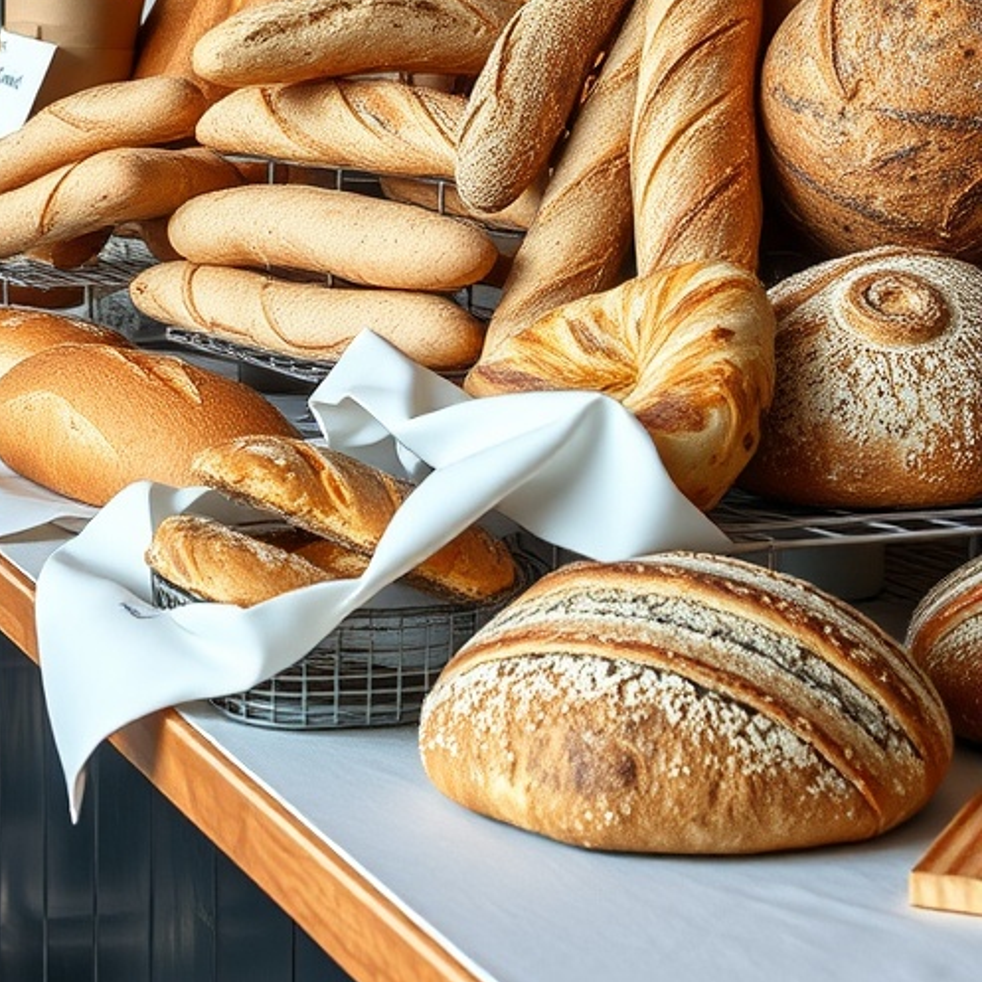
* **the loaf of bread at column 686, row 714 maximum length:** 0.28 m
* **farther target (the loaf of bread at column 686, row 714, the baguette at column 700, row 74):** The baguette
